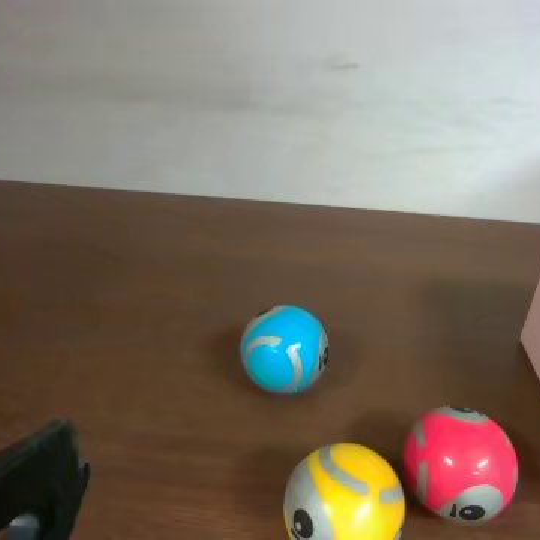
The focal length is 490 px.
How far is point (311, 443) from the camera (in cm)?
30.9
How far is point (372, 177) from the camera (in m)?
0.618
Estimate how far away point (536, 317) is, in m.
0.383
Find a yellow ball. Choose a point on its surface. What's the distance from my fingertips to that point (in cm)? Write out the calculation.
Where the fingertips would meet: at (315, 444), depth ~ 9.5 cm
Yellow ball: at (344, 504), depth ~ 21.8 cm
Ahead = object depth - fingertip depth = 21.8 - 9.5 = 12.3 cm
Right of the fingertips ~ 1.2 cm
Down from the fingertips ~ 7.1 cm
Distance = sqrt(ahead**2 + right**2 + down**2) = sqrt(12.3**2 + 1.2**2 + 7.1**2) = 14.3 cm
